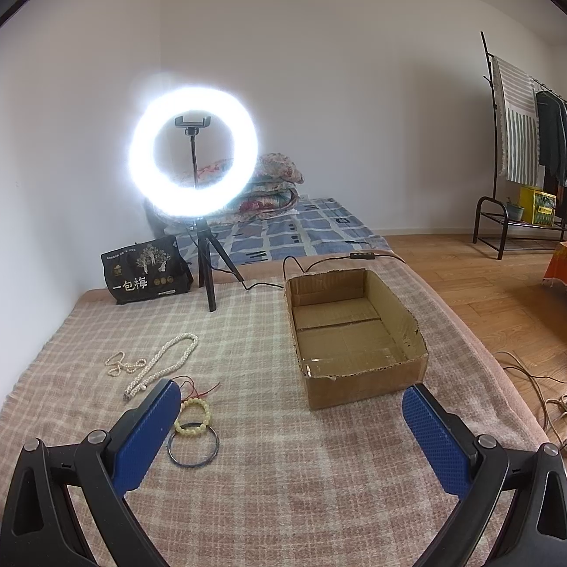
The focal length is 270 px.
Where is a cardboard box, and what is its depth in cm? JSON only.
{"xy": [358, 343], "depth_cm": 41.5}
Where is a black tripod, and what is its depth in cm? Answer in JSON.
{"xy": [205, 237], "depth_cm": 55.7}
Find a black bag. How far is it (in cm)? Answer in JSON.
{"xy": [147, 270], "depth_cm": 61.0}
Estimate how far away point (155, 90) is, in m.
1.09
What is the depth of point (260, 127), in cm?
143.2
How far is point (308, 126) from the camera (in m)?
1.44
